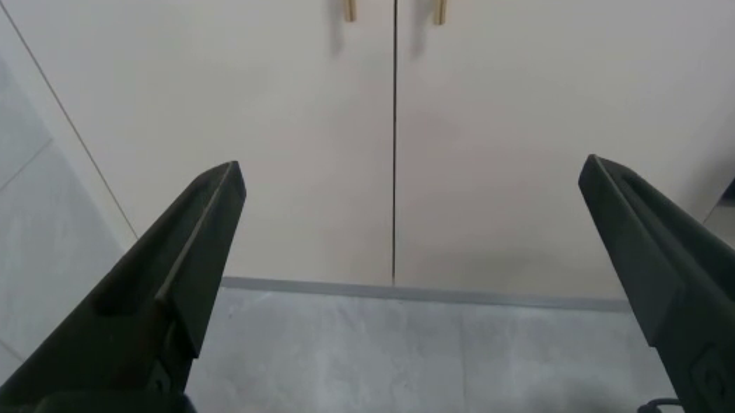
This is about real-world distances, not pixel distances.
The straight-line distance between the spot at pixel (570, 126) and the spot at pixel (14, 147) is 60 cm.
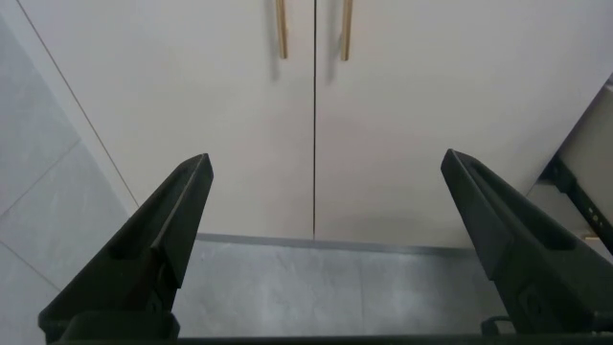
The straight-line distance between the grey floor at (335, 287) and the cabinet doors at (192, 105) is 50 cm.
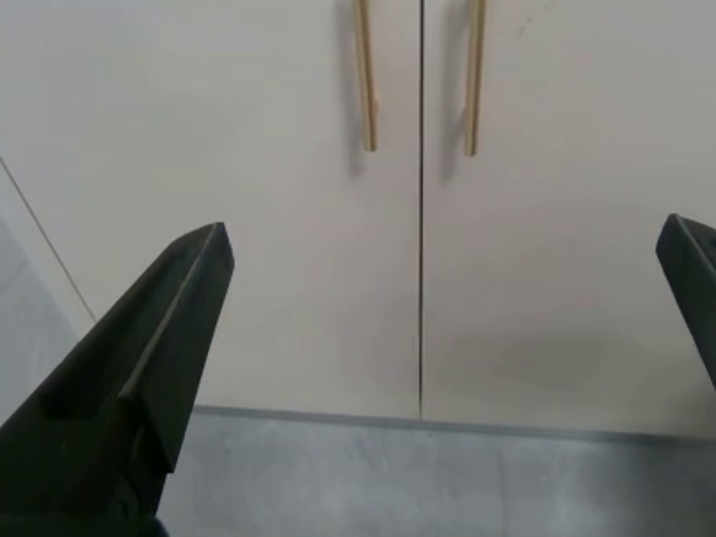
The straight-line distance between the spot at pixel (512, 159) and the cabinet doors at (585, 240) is 11 cm.
